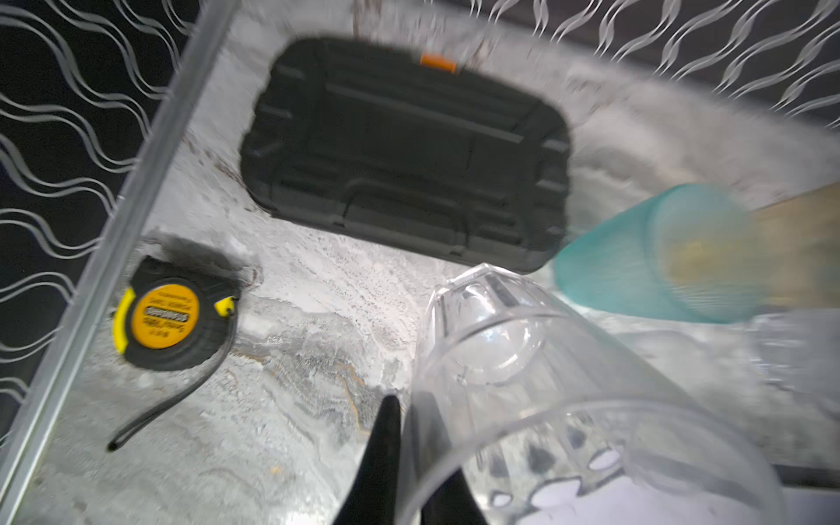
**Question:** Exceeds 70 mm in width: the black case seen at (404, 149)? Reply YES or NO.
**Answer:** YES

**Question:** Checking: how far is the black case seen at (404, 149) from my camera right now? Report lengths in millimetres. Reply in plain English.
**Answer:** The black case seen at (404, 149) appears at a camera distance of 217 mm.

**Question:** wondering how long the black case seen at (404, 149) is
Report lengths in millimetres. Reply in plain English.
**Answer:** Measured along its longest side, the black case seen at (404, 149) is about 240 mm.

